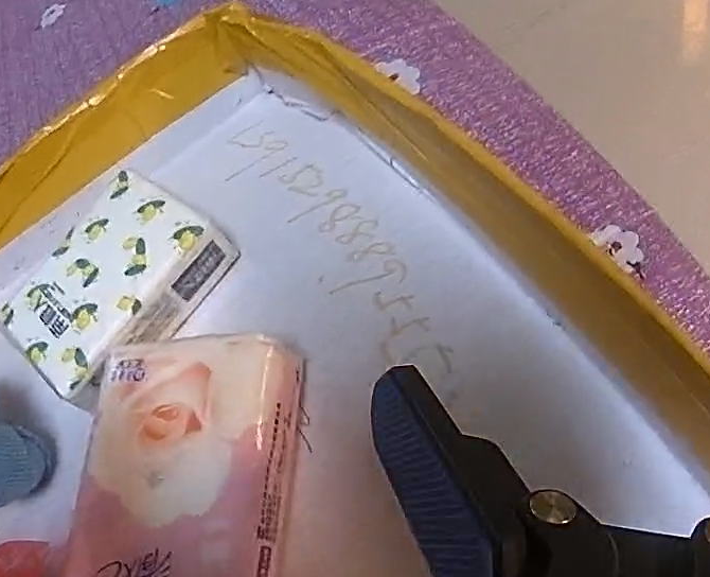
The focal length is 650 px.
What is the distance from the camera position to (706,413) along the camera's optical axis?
0.405 ft

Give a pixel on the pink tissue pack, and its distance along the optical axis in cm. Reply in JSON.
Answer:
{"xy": [194, 485], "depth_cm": 15.2}

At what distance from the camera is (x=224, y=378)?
0.165 metres

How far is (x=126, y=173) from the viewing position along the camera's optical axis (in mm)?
219

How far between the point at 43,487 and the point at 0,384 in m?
0.052

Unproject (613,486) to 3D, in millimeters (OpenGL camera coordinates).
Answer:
(66, -49, -147)

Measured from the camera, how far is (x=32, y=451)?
18.5 cm

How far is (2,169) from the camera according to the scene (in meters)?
0.223

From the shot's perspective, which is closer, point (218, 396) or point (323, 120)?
point (218, 396)

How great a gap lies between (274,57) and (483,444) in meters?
0.169

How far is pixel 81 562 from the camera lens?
149mm

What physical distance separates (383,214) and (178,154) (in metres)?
0.095

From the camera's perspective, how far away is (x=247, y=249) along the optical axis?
21.8 cm

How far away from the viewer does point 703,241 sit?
96.8 cm

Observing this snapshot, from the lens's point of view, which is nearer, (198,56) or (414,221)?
(414,221)

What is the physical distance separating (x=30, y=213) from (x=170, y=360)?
0.372ft

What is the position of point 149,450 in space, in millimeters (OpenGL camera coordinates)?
(-51, -43, -160)

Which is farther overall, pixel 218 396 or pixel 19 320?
pixel 19 320
